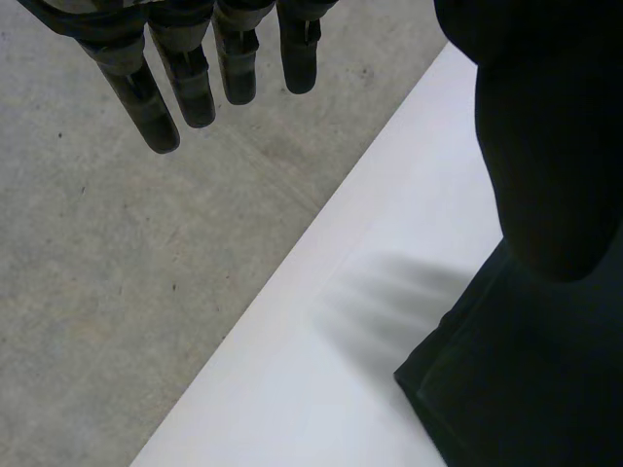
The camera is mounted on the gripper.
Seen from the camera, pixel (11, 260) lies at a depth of 0.444 metres.
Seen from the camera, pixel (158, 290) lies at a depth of 0.505 metres.
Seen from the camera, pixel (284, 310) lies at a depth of 0.450 metres.
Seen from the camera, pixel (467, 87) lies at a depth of 0.456 metres.
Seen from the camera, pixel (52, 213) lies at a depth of 0.455 metres.
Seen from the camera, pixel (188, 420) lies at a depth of 0.458 metres.
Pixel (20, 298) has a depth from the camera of 0.451 metres.
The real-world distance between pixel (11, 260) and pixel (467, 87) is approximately 0.579 metres.
